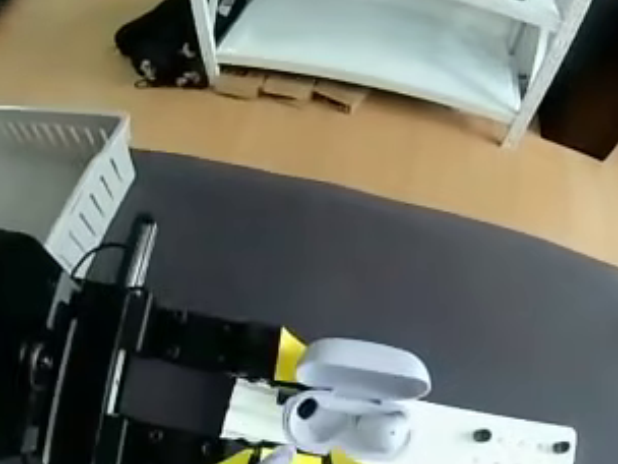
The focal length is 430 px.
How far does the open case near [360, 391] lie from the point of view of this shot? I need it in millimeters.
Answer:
147 mm.
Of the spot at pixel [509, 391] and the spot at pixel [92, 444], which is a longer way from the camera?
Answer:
The spot at pixel [509, 391].
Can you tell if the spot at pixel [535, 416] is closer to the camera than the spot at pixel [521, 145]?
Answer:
Yep.
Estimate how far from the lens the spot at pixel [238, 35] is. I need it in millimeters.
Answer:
1525 mm.
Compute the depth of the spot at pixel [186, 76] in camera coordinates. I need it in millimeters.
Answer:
1536 mm.
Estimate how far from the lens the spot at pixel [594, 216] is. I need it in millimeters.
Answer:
1345 mm.
